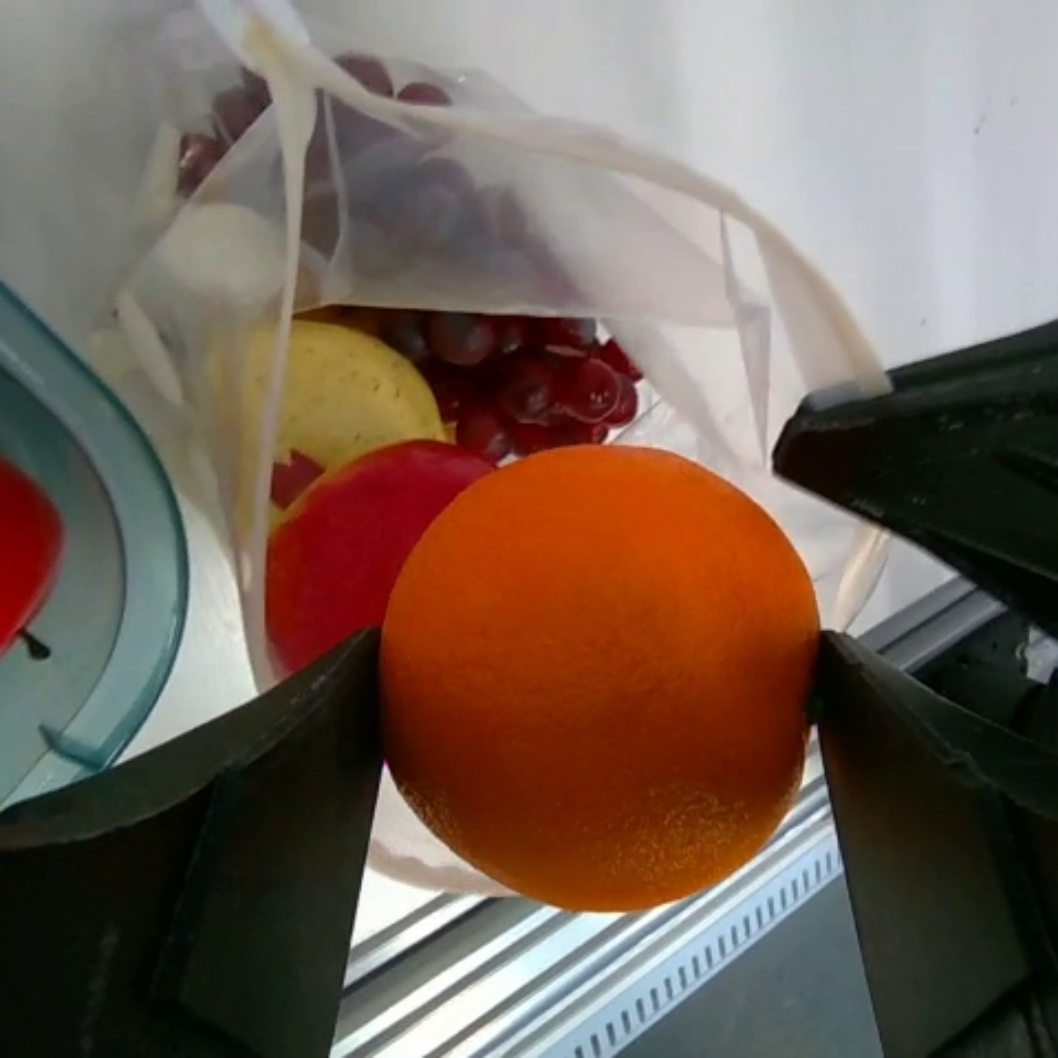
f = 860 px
Suppose the left side of the image were blacked out. Would the part of the translucent blue-green bowl located at (51, 717) be hidden?
1) yes 2) no
1) yes
Would the left arm have the shorter reach to the translucent blue-green bowl located at (51, 717), if arms stood at the photo's left and right edges?
1) no 2) yes
2) yes
